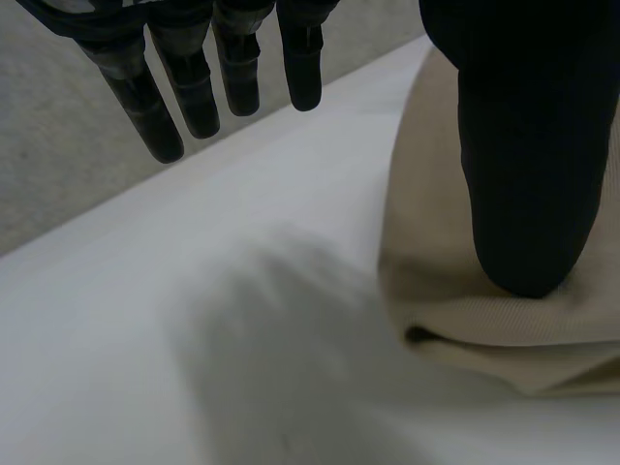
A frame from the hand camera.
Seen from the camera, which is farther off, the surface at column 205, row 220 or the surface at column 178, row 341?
surface at column 205, row 220

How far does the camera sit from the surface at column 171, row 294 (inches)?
13.9

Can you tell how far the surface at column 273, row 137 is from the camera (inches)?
22.9

